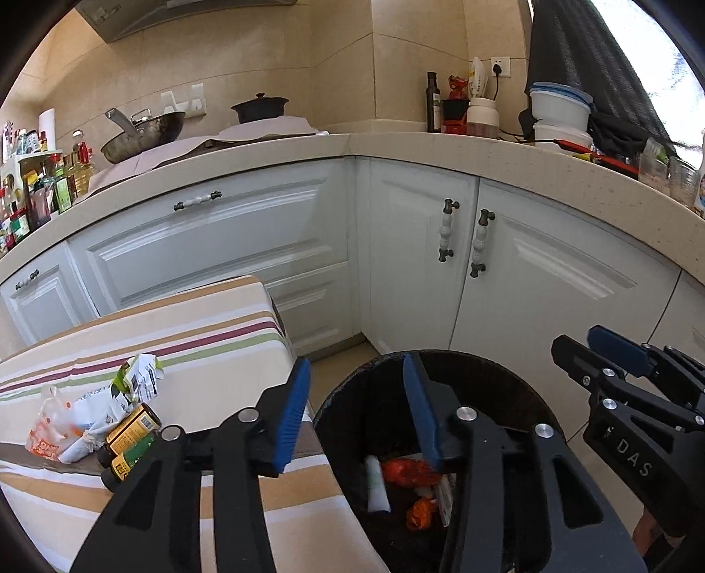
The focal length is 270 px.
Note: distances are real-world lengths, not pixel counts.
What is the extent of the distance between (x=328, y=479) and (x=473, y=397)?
0.251 meters

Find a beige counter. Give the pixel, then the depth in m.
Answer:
(551, 172), 0.240 m

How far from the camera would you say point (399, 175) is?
54.3 centimetres

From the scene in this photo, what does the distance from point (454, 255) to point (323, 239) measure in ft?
1.302

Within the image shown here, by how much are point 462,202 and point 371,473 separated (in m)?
0.450

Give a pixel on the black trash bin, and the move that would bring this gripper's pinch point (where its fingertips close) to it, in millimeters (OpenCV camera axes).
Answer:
(485,366), offset (160, 53, 170)

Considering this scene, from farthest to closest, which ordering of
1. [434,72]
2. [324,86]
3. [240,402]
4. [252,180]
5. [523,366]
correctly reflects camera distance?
[324,86] > [434,72] > [252,180] > [523,366] > [240,402]

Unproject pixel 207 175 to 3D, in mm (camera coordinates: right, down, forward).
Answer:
(-335, -271, 495)

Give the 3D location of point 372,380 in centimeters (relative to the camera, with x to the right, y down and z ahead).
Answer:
(1.9, 9.9, 30.6)

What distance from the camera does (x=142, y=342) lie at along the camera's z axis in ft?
0.789

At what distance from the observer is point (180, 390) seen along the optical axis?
191mm

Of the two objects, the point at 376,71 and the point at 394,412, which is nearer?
the point at 394,412

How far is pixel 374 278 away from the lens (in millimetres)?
788

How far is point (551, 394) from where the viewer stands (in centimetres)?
34.7

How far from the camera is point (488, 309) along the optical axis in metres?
0.446

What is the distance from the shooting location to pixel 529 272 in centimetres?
34.8

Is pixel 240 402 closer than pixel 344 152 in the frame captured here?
Yes

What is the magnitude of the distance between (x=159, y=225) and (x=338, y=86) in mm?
792

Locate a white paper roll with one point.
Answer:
(377,483)

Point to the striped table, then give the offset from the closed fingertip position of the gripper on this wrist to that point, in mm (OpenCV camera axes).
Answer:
(198, 335), offset (-170, 8, 123)

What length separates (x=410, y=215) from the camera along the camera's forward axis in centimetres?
55.6
